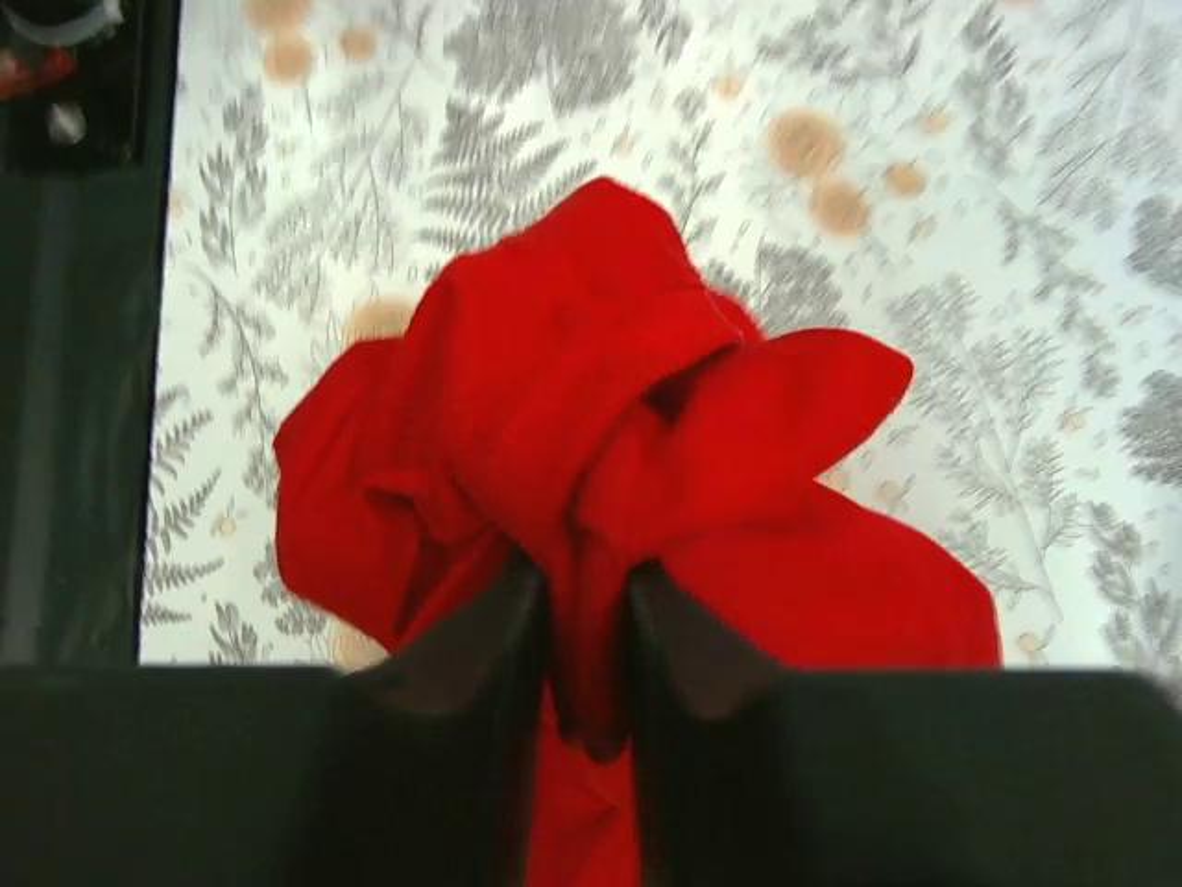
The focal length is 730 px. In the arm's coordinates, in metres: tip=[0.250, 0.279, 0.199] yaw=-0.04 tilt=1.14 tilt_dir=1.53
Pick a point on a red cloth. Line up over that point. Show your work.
Red cloth: at (577, 405)
Where the gripper would land: (584, 545)
Offset right in the image ≈ -0.001 m
Offset up in the image ≈ 0.020 m
Image right, in the arm's axes = (cos(yaw), sin(yaw)) = (cos(-0.04), sin(-0.04)) = (0.999, -0.040)
Image up, in the arm's axes = (-sin(yaw), cos(yaw)) = (0.040, 0.999)
Move = offset right × image right + offset up × image up = -0.001 × (0.999, -0.040) + 0.020 × (0.040, 0.999) = (0.000, 0.020) m
Target = tip + move = (0.250, 0.279) + (0.000, 0.020) = (0.250, 0.299) m
Distance to move = √(0.000² + 0.020²) = 0.02000 m
Lined up to begin with (within 0.02 m)? 0.02000 ≥ 0.02, so no
